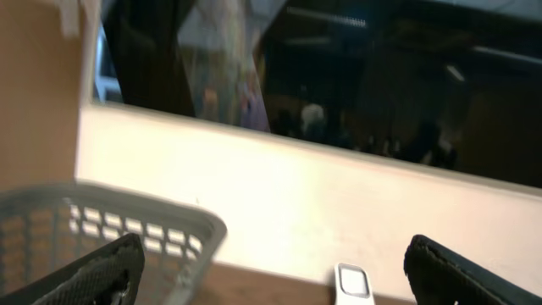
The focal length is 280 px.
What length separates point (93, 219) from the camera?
43.7 centimetres

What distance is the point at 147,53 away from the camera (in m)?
0.73

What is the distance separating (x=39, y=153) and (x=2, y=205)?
32.5cm

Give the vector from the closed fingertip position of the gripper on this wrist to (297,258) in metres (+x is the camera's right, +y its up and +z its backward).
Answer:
(0.071, -0.264, -0.678)

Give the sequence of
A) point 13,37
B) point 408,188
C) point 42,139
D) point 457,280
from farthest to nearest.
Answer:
1. point 408,188
2. point 42,139
3. point 13,37
4. point 457,280

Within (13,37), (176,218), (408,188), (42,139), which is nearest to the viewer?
(176,218)

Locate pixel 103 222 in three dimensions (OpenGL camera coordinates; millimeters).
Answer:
(-267, -110, -431)

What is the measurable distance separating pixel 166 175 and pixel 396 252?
2.202 feet

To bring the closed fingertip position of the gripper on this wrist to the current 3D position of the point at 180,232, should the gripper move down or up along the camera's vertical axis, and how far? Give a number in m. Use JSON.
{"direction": "down", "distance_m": 0.089}

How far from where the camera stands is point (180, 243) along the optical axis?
41.4 cm

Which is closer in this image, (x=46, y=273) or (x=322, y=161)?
(x=46, y=273)

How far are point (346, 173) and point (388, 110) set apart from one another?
0.20 meters

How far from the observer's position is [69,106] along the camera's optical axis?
2.230 ft

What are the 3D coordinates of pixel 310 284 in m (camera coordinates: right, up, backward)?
(0.104, -0.364, -0.760)

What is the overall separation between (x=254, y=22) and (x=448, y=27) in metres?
0.51

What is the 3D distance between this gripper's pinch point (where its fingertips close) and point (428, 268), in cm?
5.0

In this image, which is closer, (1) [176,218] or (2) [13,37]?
(1) [176,218]

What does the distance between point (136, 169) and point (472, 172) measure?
0.93 metres

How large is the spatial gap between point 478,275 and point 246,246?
29.69 inches

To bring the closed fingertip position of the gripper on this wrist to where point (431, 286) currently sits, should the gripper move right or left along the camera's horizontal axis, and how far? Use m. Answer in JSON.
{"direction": "right", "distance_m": 0.049}

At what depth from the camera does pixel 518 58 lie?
717 millimetres

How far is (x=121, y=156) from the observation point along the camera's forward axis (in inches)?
29.39

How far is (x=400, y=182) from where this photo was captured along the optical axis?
0.73m

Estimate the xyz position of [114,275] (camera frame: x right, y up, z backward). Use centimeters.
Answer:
(-4.7, -3.7, -8.2)

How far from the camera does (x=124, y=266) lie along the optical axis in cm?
8.6

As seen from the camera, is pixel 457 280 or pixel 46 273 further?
pixel 46 273

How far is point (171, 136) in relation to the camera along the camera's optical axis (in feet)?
2.41
